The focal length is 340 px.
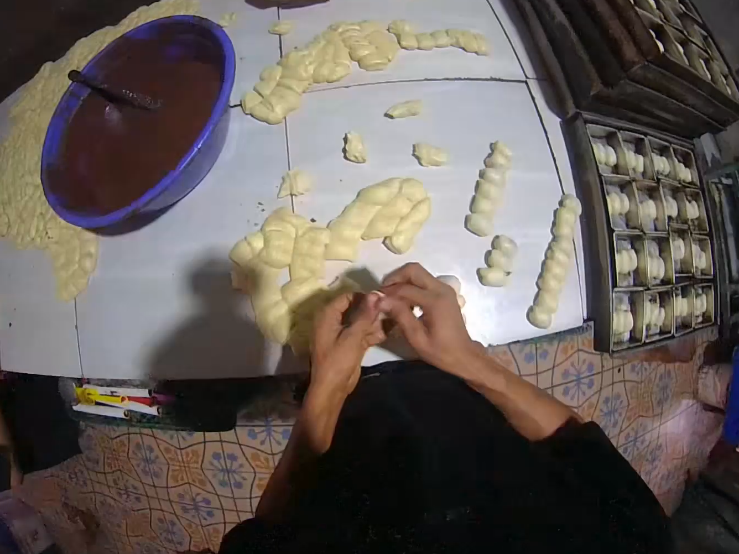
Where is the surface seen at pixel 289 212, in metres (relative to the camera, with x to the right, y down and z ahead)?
(-0.127, -0.104, 0.527)

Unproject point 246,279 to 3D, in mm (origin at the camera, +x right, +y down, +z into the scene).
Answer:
(-192, 4, 510)

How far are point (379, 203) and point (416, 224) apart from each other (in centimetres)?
6.7

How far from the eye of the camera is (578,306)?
1.753ft

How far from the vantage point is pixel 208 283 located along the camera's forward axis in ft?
1.698

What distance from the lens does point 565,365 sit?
1412 mm

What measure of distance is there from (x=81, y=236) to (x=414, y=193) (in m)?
0.660

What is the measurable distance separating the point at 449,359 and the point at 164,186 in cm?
41.1

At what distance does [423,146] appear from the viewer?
0.539 m

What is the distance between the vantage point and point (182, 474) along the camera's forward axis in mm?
1315

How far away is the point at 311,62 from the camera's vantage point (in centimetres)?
54.0

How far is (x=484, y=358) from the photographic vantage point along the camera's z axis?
342mm

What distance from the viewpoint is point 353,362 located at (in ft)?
1.155

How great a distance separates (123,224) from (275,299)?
0.370 m

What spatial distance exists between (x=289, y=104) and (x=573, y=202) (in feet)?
1.798

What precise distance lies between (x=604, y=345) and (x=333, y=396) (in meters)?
0.491

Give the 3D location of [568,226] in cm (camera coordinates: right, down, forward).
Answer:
(36.2, -8.9, 53.5)

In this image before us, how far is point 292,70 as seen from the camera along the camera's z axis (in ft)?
1.769
